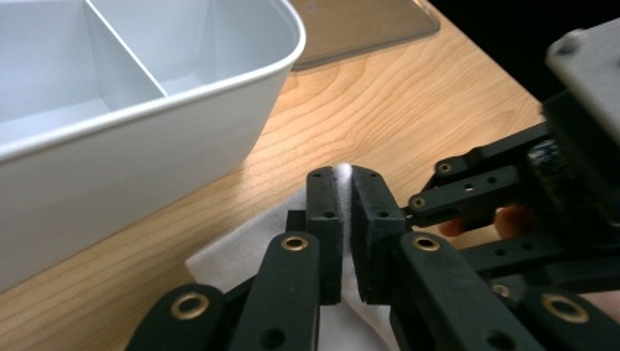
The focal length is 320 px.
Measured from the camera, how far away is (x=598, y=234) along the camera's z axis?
0.128m

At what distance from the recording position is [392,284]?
8.3cm

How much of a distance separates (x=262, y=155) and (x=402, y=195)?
129 millimetres

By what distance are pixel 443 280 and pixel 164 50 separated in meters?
0.259

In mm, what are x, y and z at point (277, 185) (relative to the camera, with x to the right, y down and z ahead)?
(-26, 7, 249)

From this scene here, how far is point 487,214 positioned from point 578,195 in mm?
50

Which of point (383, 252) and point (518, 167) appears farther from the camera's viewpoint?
point (518, 167)

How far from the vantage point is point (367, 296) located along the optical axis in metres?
0.085

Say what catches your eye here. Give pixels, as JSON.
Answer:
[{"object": "cloth", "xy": [242, 243]}]

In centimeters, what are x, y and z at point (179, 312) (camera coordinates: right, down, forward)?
(-2.3, 2.4, 5.6)

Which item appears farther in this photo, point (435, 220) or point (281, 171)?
point (281, 171)

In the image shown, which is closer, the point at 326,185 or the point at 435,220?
the point at 326,185

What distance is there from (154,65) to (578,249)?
0.286 metres

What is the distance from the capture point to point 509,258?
141 mm

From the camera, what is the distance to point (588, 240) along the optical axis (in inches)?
5.08

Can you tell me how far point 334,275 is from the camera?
83mm

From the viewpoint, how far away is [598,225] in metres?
0.129

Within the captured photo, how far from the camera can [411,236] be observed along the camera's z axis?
0.076 meters
